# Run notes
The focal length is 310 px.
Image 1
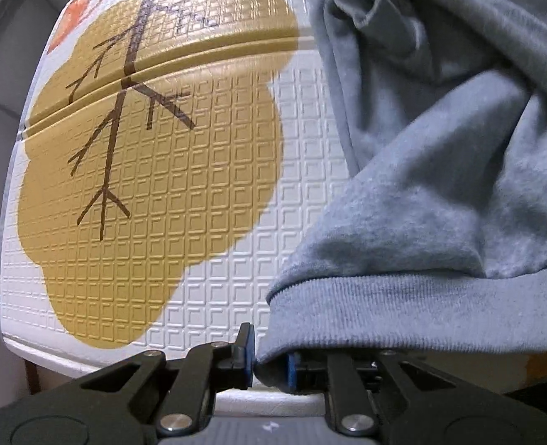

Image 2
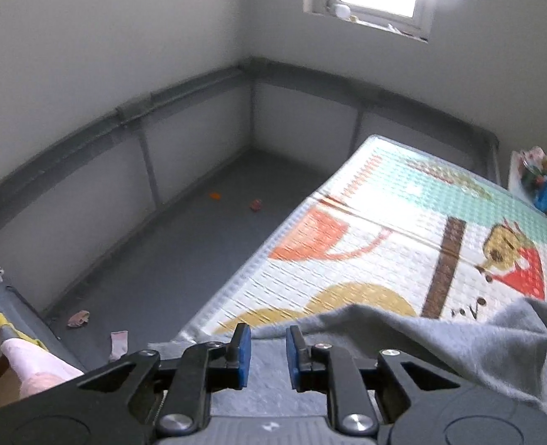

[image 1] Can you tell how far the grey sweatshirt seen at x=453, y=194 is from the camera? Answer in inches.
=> 6.6 in
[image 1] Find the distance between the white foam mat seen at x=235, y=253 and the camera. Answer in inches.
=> 8.2 in
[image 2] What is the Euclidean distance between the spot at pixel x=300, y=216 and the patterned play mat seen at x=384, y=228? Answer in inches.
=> 4.7 in
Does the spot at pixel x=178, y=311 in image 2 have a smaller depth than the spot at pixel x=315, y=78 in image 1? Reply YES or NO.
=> NO
